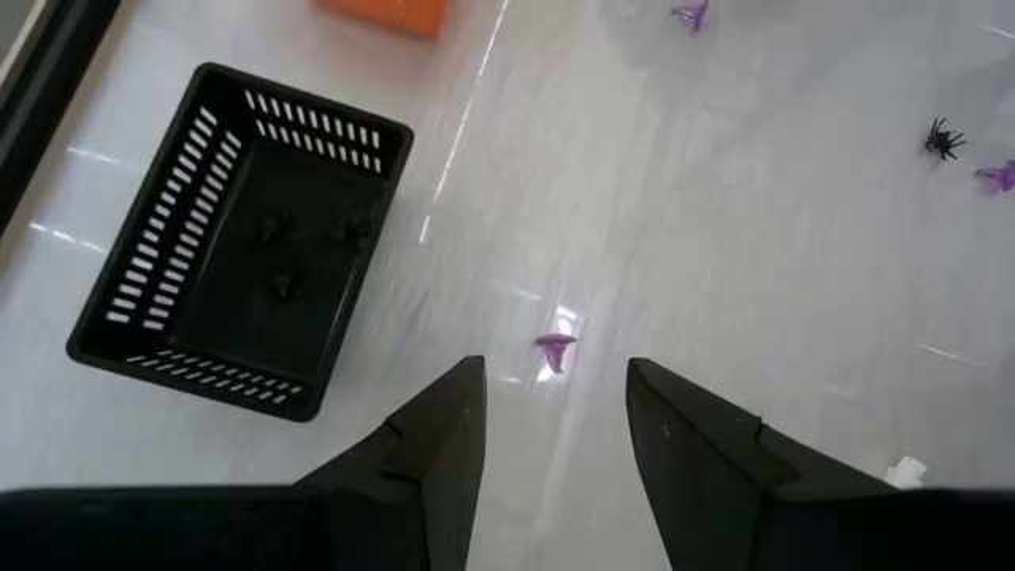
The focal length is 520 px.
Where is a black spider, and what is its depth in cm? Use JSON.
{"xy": [946, 141], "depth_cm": 37.7}
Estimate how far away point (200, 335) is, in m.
0.279
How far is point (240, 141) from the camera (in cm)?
29.2
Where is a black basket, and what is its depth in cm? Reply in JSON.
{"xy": [216, 316], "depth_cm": 28.2}
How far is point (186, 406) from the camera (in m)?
0.277
